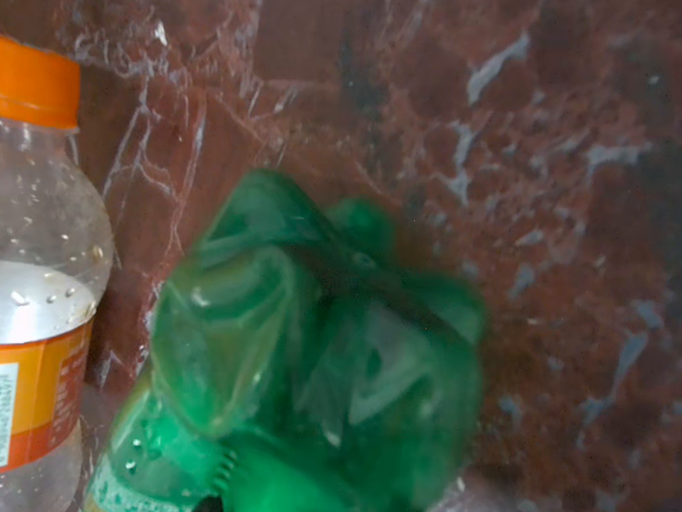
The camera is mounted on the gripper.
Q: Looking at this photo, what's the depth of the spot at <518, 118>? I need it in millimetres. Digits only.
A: 95
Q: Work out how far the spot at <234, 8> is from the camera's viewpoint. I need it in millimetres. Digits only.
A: 122
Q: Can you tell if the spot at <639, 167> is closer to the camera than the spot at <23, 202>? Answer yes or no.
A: yes
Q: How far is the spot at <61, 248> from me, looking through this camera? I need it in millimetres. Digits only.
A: 116
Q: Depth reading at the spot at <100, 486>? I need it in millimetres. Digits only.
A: 102
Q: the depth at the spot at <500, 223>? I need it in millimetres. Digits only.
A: 98
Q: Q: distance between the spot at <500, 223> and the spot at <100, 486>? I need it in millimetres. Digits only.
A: 109
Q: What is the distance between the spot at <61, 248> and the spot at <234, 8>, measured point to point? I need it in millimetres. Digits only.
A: 78
